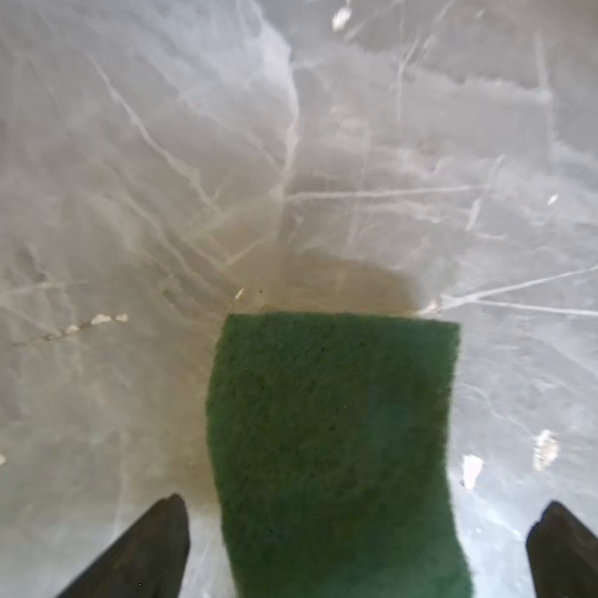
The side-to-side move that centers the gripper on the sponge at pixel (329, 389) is 0.6 centimeters left.
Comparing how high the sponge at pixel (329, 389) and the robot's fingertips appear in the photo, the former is higher.
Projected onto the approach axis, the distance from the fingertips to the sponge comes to 2.3 centimeters.
